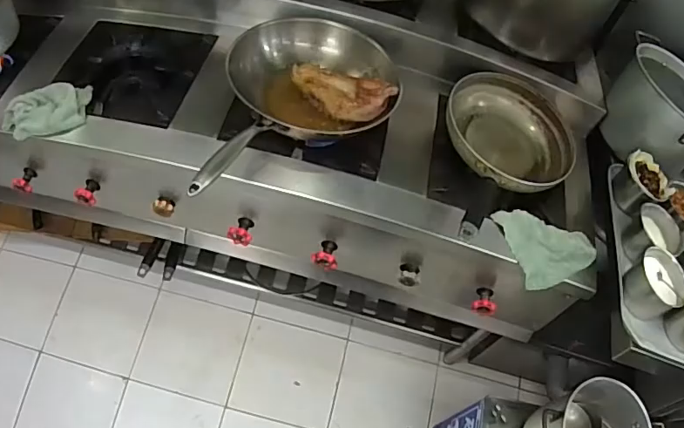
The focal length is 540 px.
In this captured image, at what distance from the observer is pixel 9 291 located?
1.51m

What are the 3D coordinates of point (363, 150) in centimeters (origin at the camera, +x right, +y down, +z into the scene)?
(4.3, -12.5, 104.3)

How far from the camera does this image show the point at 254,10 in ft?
4.07

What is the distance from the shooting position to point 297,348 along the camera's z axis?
5.224 feet

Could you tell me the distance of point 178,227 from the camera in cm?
116.9

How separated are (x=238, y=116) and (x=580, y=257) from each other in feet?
2.30

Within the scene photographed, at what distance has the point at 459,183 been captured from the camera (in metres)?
1.08

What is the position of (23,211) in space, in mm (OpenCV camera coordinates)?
(-969, -53, 1451)

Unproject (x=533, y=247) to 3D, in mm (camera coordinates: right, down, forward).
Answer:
(359, 50, 965)

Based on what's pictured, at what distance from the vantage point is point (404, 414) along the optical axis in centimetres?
154.1

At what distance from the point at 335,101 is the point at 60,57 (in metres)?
0.64

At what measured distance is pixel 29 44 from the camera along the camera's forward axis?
1.08 metres

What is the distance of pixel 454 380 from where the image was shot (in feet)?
5.40

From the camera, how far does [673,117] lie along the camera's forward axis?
3.269 feet
